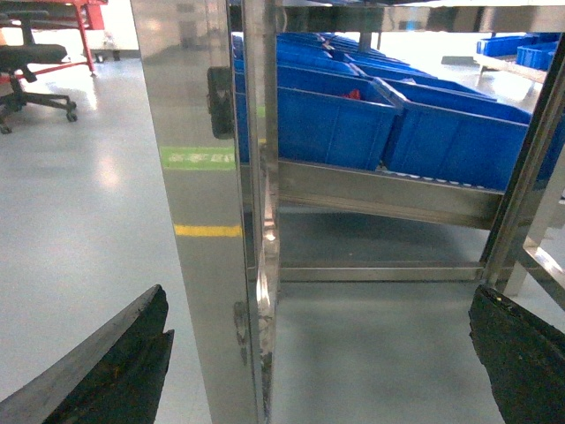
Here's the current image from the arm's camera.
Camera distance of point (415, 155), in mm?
872 mm

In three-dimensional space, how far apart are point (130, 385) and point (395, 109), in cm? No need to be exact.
82 cm

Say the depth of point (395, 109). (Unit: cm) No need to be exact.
80 cm

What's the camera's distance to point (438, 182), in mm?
859 mm

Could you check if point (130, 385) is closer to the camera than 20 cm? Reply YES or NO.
YES

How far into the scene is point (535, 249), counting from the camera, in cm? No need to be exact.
78 cm

